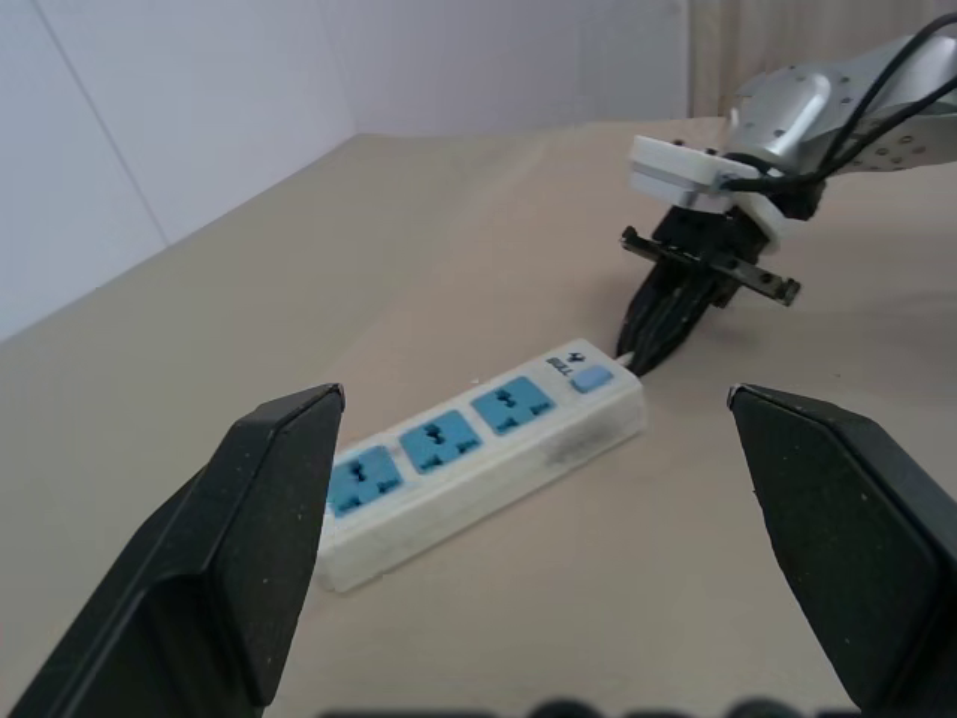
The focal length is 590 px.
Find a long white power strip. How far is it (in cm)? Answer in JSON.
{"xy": [464, 459], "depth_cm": 26.9}
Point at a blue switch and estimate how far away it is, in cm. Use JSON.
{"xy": [592, 377], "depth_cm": 30.0}
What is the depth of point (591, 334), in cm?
38.4
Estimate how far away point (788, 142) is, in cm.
30.7
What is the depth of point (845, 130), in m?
0.293
